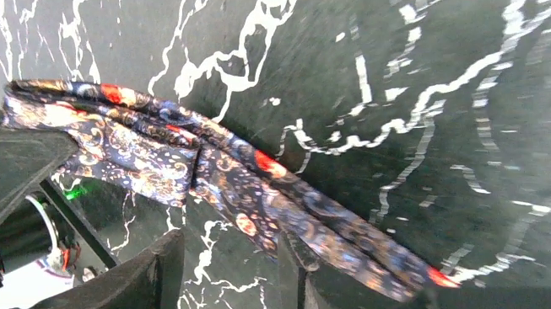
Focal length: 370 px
Determine the axial distance between the fingertips and the patterned fabric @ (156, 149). I need it in millimetres. Digits only.
48
Sideways move to line up with the patterned fabric, please. I need it in millimetres.
left by 35
